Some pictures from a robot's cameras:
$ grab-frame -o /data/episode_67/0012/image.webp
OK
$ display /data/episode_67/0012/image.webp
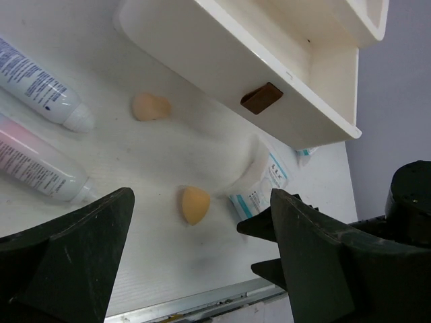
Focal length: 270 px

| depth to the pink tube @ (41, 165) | 256 mm. |
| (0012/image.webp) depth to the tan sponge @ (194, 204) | 370 mm. |
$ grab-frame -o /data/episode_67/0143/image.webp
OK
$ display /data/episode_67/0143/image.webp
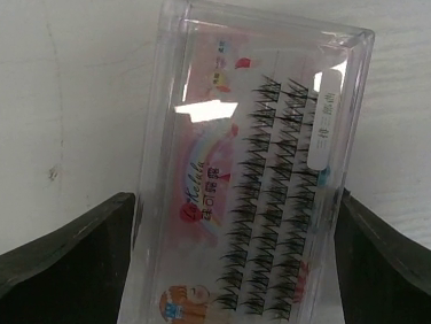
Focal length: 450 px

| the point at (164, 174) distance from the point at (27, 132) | 51 mm. |
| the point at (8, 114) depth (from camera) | 159 mm. |
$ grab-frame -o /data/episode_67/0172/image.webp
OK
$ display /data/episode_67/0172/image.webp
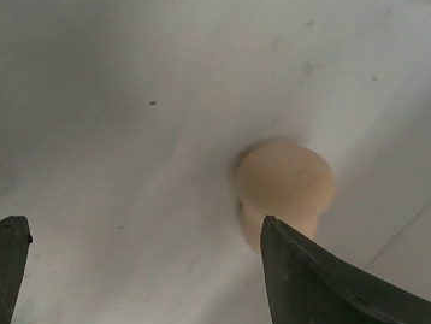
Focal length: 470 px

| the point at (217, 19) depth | 172 mm. |
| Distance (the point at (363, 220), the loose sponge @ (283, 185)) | 109 mm. |
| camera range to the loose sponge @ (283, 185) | 197 mm. |
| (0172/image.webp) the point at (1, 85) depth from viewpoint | 138 mm. |
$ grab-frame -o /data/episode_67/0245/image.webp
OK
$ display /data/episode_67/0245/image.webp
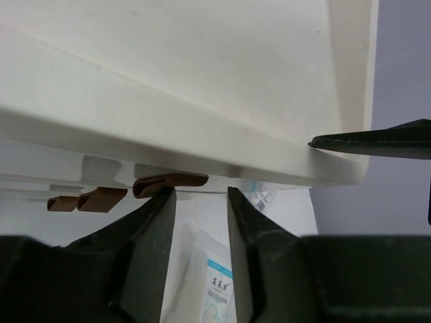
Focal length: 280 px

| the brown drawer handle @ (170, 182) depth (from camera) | 132 mm. |
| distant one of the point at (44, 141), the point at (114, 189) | The point at (114, 189). |
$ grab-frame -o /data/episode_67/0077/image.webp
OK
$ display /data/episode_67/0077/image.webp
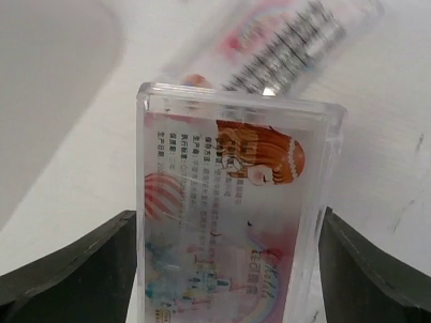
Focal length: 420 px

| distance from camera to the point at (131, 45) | 264 mm. |
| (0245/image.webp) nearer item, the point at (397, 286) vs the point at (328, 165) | The point at (397, 286). |
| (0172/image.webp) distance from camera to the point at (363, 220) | 286 mm. |
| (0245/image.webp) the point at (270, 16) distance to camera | 174 mm. |
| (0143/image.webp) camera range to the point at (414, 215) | 144 mm. |
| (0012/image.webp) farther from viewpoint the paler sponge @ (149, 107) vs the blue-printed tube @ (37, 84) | The paler sponge. |
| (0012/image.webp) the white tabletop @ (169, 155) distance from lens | 397 mm. |
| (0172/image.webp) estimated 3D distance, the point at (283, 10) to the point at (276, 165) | 62 mm. |
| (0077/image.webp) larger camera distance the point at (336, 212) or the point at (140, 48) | The point at (140, 48). |
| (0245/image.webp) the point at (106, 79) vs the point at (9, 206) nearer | The point at (106, 79). |
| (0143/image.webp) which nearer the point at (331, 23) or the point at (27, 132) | The point at (331, 23). |
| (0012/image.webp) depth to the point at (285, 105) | 257 mm. |
